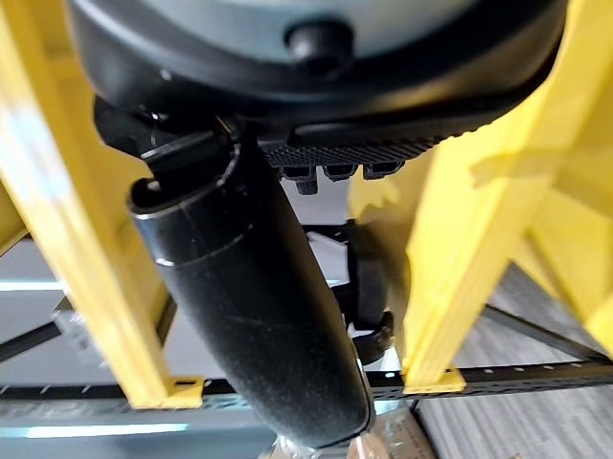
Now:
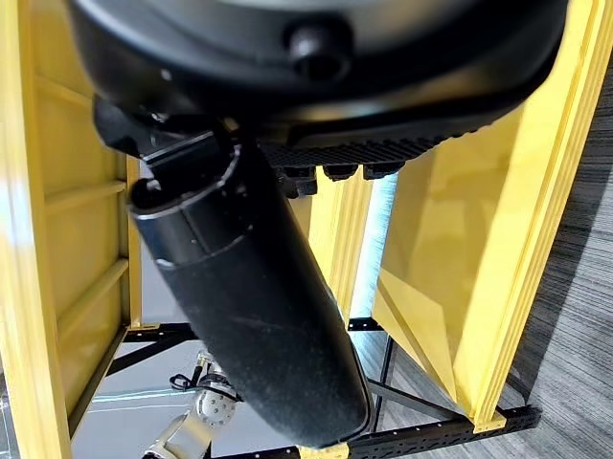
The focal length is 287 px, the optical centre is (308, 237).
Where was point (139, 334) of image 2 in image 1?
hidden
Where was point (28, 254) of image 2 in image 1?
[52, 142]
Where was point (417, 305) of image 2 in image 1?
[563, 217]
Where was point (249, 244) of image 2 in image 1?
on the gripper
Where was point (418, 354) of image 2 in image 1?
[548, 277]
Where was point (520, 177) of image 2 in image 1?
out of view
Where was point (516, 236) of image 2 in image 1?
out of view
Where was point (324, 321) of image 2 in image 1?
on the gripper
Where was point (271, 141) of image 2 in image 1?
on the gripper
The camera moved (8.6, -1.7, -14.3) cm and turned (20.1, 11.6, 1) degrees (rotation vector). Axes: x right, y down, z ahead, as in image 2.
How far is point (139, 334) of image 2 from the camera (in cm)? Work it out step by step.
Match in image 1: hidden, so can't triangulate
Estimated depth ≈ 75.4 cm
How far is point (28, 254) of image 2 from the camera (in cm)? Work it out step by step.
Match in image 1: (52, 142)
Lens distortion: small
Without the rotation = (52, 142) rotated by (-20.1, -11.6, -1) degrees = (-57, 242)
Disparity in x = -57 − 28 = -85 px
Pixels from centre = -57 − 308 = -365 px
Depth = (focal length × move right − pixels from centre × move ahead) / disparity = (287 × 8.6 − (-365) × (-14.3)) / (-85) = (2468.2 − 5219.5) / (-85) = -2751.3 / (-85) = 32.4 cm
